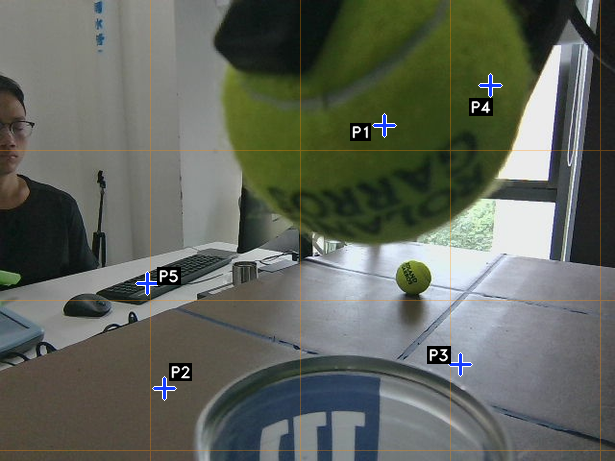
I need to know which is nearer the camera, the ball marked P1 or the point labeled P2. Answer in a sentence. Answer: Between the ball marked P1 and the point labeled P2, the one that comes first in depth is the ball marked P1.
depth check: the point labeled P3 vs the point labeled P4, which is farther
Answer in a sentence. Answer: In this photo, of the point labeled P3 and the point labeled P4, the more distant one is the point labeled P3.
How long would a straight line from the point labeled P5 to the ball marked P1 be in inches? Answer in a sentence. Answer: Taking depth into account, the point labeled P5 and the ball marked P1 are 46.8 inches apart.
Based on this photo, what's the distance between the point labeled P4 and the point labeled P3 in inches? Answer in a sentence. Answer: Taking depth into account, the point labeled P4 and the point labeled P3 are 20.8 inches apart.
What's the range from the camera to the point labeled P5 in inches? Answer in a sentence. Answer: From where the picture was taken, the point labeled P5 is about 47.9 inches away.
